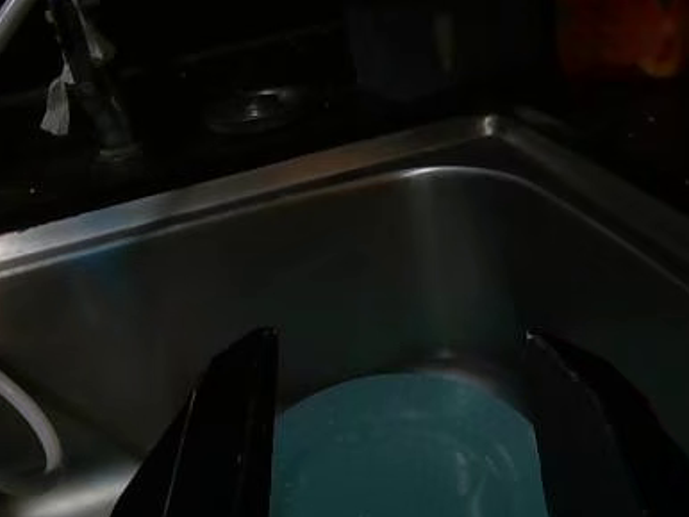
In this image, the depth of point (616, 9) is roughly 439 mm.
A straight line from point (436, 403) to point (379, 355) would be 55 mm long.
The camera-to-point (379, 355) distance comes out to 540 mm.
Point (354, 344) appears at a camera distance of 531 mm.
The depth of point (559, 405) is 96 mm.
